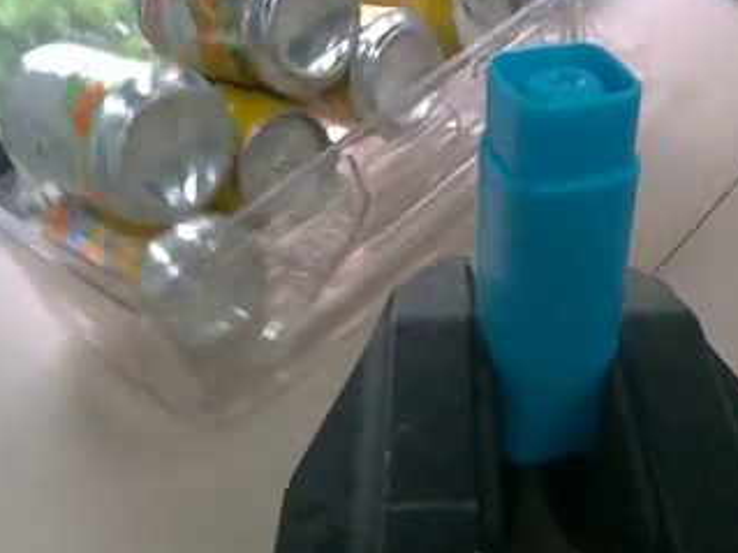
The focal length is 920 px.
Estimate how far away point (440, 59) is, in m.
0.418
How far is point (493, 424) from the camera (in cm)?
6.7
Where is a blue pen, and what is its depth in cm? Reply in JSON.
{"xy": [554, 232], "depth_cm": 6.6}
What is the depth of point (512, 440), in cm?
7.3
